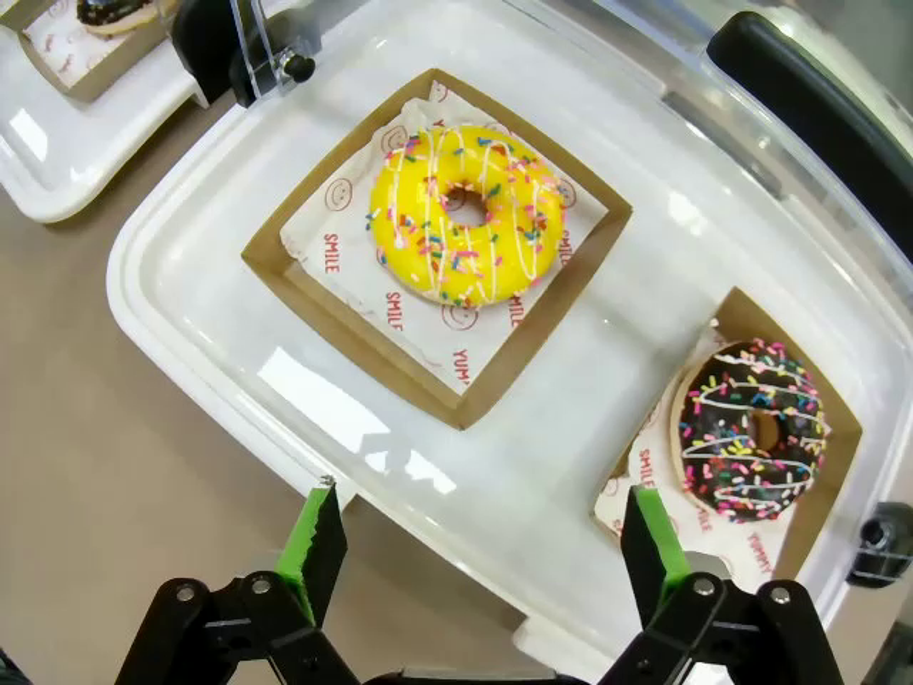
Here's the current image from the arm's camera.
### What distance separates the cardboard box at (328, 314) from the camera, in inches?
Around 9.6 inches.

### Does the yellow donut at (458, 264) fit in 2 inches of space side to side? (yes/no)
No.

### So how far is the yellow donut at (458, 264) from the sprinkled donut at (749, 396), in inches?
Close to 6.1 inches.

